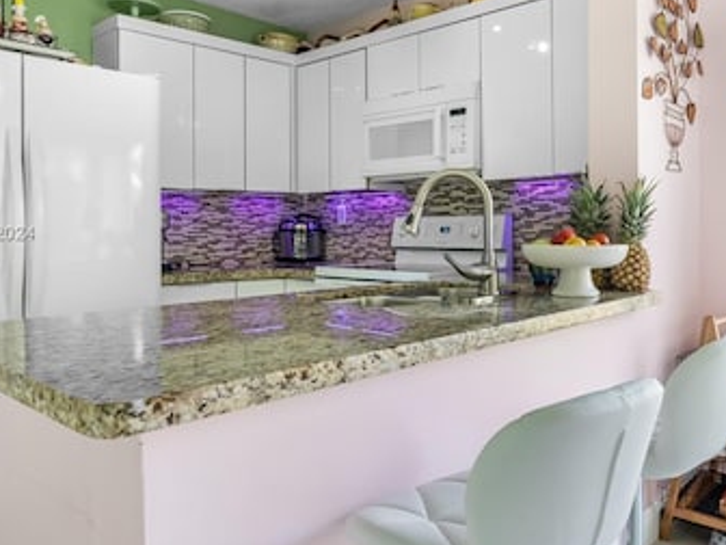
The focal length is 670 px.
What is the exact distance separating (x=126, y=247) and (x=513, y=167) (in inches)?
67.8

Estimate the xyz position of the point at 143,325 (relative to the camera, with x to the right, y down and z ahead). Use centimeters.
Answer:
(-47, 11, 157)

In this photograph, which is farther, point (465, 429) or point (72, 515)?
point (465, 429)

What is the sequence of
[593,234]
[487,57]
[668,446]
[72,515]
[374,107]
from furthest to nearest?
[374,107] > [487,57] > [593,234] > [668,446] > [72,515]

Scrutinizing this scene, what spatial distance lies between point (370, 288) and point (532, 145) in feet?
3.83

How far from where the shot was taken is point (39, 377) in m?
1.04

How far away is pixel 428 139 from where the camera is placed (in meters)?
3.34

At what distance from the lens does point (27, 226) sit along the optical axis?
276 cm

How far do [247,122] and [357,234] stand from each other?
3.09 ft

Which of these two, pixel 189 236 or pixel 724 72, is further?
pixel 189 236

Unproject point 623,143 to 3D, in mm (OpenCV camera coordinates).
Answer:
(907, -447, 2204)

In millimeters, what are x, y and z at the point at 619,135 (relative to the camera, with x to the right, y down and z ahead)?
(896, -479, 2213)

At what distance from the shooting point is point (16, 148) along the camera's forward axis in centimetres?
273

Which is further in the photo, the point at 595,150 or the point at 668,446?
the point at 595,150

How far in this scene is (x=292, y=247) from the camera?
436 centimetres

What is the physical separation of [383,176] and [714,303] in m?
1.82

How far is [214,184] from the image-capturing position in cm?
388

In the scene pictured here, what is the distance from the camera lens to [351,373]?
1.14 m

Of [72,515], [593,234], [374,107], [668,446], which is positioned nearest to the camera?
[72,515]

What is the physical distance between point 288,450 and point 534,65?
7.24 ft

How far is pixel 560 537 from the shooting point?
3.43ft

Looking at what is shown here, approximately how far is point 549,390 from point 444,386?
1.52 ft
